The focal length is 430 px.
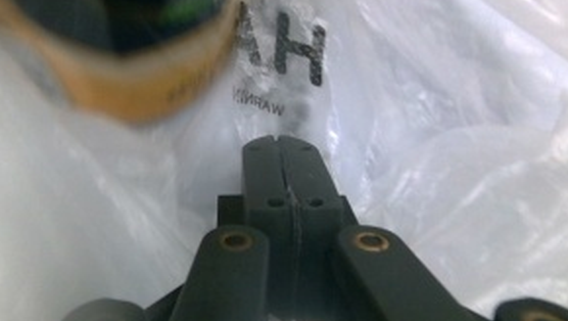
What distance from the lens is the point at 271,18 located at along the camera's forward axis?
0.13m

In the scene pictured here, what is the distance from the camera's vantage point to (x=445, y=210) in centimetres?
12.7

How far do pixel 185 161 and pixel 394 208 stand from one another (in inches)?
2.47

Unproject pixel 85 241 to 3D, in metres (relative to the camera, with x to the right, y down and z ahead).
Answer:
(-0.053, 0.022, 0.110)

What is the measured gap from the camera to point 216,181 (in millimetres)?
125

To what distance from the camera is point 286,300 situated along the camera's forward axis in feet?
0.27

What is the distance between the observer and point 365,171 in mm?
131

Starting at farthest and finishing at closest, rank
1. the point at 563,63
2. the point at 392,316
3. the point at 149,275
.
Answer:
the point at 563,63, the point at 149,275, the point at 392,316

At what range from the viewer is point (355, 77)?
138 mm

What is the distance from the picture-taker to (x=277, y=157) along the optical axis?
104 millimetres

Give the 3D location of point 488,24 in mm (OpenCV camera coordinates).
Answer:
(65, -44, 142)

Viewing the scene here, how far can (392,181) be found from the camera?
0.13 meters

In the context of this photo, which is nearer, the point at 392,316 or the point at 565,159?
the point at 392,316

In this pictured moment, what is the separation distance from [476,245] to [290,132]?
0.199 feet

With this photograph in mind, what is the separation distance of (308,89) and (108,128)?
0.202ft

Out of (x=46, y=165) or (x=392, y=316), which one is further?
(x=46, y=165)

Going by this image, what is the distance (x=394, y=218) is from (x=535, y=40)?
75mm

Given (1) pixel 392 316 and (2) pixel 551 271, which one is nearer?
(1) pixel 392 316

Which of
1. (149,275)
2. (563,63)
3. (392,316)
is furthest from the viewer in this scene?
(563,63)

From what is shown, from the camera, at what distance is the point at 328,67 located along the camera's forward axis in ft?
0.45

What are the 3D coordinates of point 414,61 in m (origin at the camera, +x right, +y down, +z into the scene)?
(0.041, -0.032, 0.141)
